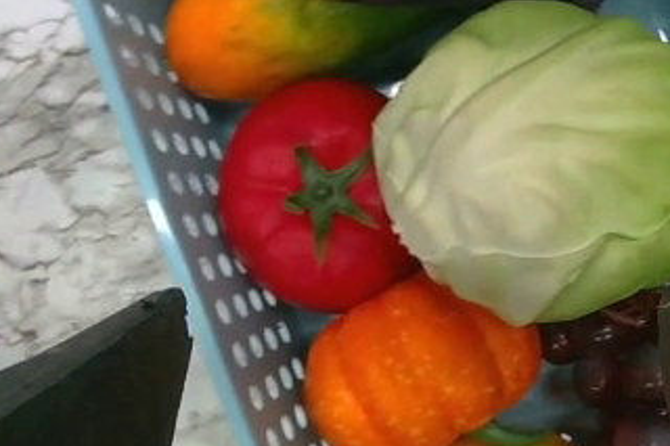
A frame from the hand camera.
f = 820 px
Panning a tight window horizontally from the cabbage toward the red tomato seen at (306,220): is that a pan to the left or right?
left
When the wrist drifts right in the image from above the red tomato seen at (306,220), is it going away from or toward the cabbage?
toward
